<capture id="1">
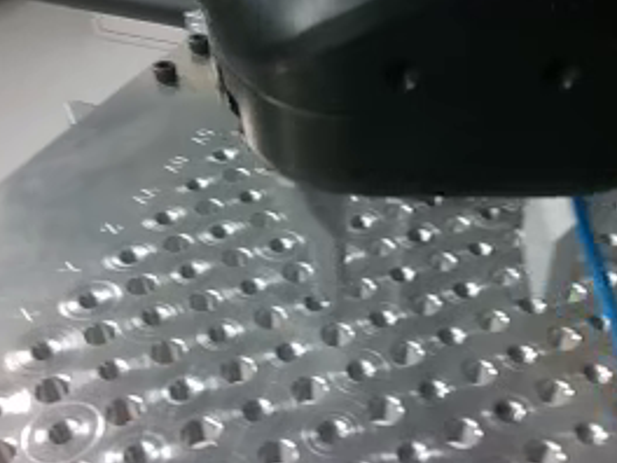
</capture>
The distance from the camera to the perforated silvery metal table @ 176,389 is 7 inches.
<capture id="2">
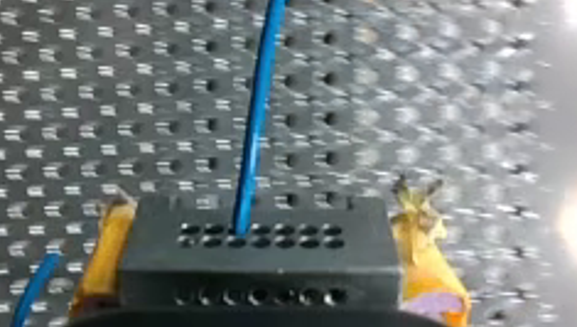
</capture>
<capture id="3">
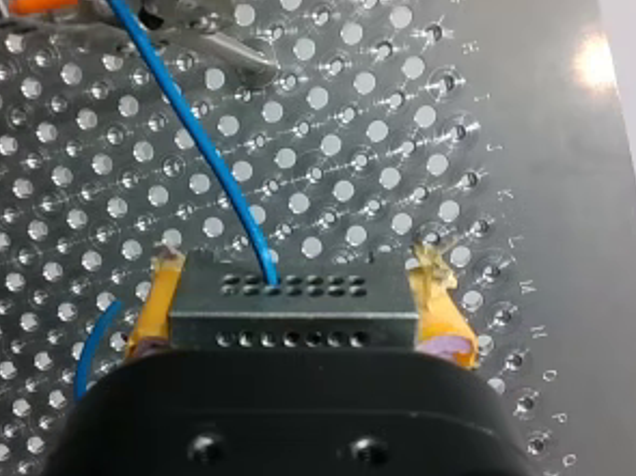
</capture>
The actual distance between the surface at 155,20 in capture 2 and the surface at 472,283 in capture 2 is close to 8 inches.
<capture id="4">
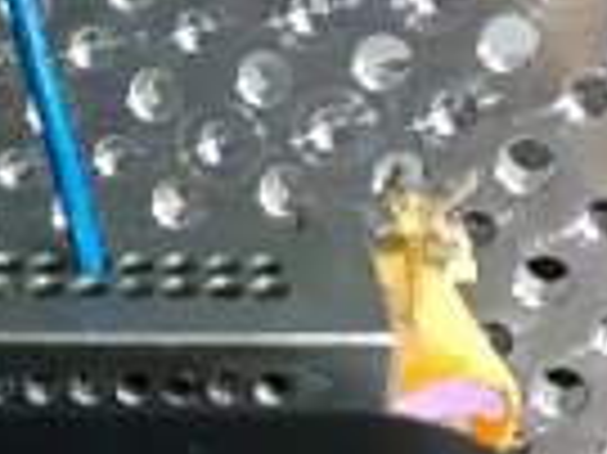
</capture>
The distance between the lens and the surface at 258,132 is 9 inches.
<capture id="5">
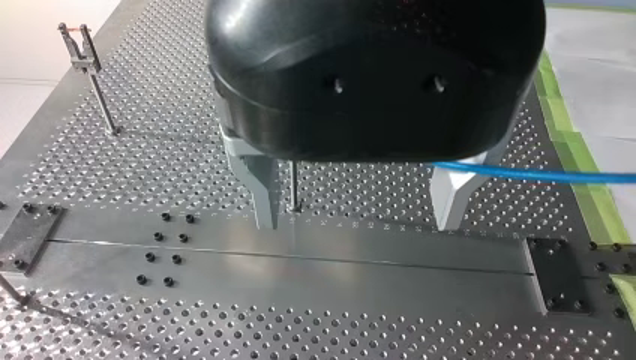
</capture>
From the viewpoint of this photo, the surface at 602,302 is 20 inches away.
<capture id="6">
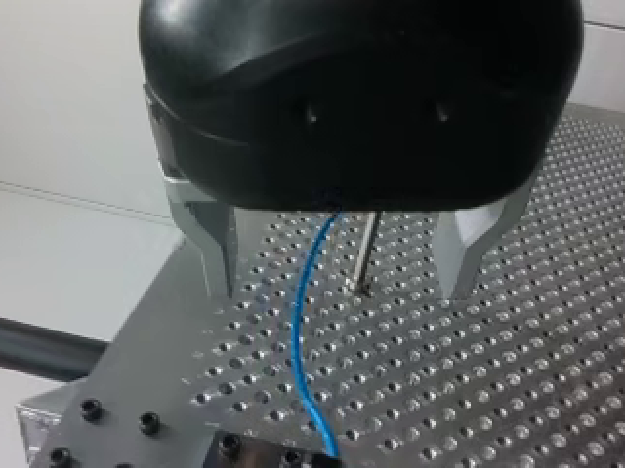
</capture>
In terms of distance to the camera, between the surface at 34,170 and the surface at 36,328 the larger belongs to the surface at 34,170.
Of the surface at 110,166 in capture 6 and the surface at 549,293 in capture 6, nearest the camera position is the surface at 549,293 in capture 6.
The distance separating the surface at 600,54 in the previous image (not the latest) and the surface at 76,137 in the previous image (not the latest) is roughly 37 inches.
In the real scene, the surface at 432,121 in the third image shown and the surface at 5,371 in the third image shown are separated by 9 inches, point to point.
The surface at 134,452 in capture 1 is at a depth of 7 inches.
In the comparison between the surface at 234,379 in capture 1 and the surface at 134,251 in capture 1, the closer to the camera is the surface at 234,379 in capture 1.
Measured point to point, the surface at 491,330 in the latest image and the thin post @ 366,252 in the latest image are 4 inches apart.
